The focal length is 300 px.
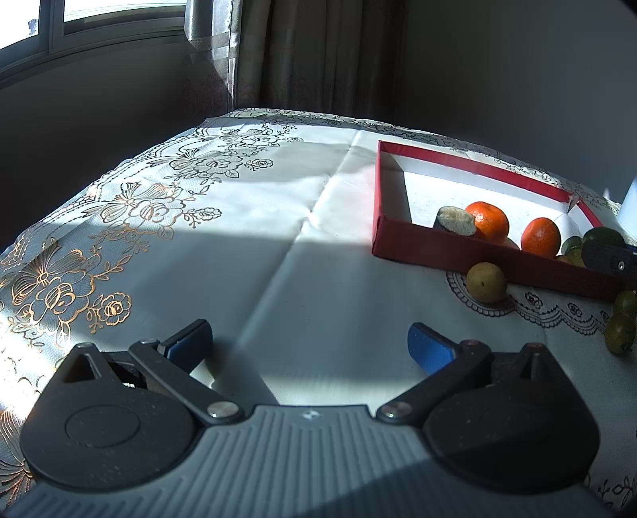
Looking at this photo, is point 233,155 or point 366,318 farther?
point 233,155

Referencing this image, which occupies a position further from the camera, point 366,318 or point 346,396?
point 366,318

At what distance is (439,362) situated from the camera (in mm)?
105

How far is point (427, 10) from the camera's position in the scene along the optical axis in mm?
880

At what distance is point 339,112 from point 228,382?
3.101ft

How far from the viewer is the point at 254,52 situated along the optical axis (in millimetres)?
580

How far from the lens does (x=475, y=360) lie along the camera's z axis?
79mm

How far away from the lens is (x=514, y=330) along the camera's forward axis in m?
0.17

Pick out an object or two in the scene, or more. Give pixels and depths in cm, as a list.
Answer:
- yellow-green fruit [485, 281]: 17.4 cm
- white floral cloth [255, 247]: 21.9 cm
- tray [438, 247]: 19.8 cm

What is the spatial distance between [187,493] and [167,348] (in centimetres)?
7.1

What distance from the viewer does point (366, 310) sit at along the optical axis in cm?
17.8

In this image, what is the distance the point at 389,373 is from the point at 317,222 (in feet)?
0.47

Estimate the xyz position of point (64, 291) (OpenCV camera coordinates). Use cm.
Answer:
(-17.9, 2.8, 16.0)

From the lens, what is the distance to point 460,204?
0.975 feet

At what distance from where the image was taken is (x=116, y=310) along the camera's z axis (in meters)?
0.16

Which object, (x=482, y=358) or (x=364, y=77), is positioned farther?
(x=364, y=77)

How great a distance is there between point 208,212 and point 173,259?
6.7 centimetres

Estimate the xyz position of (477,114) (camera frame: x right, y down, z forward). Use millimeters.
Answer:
(704, -582, 1007)
